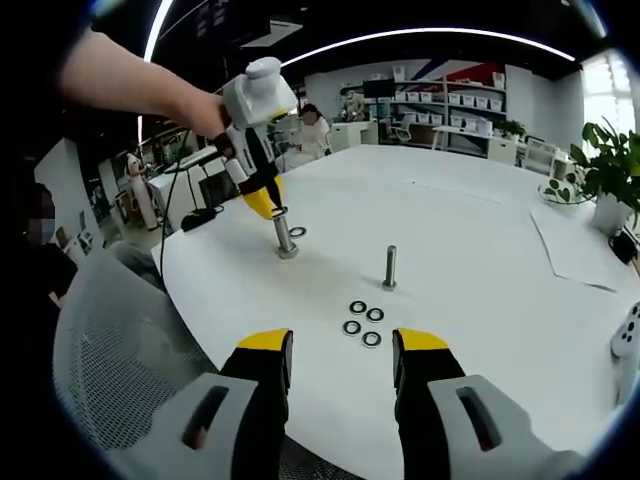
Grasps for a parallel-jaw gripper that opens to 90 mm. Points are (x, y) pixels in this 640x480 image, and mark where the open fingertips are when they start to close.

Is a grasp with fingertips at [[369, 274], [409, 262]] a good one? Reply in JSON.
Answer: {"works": true}

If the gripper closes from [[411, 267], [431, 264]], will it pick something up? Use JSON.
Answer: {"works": false, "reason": "misses"}

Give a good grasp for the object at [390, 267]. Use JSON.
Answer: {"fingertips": [[379, 271], [401, 267]]}

